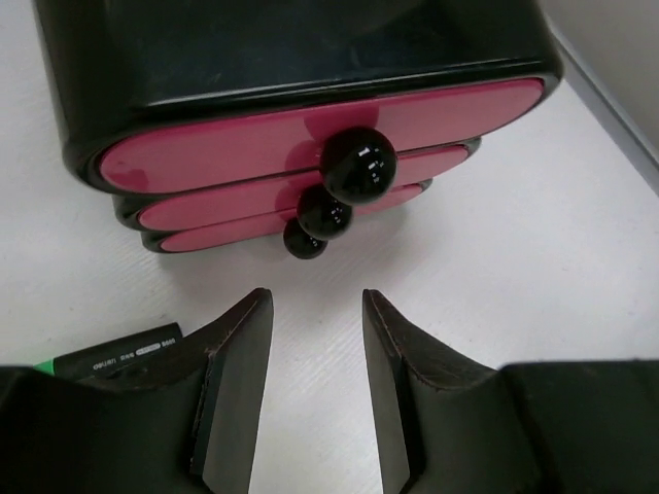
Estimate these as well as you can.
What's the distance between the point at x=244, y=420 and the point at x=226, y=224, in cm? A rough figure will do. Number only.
14

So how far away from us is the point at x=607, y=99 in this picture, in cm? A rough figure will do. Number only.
43

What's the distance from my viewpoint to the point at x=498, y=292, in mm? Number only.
332

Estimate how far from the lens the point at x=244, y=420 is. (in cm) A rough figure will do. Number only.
11

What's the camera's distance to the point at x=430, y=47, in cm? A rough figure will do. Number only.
14

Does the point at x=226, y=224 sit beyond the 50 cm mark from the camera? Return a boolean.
false

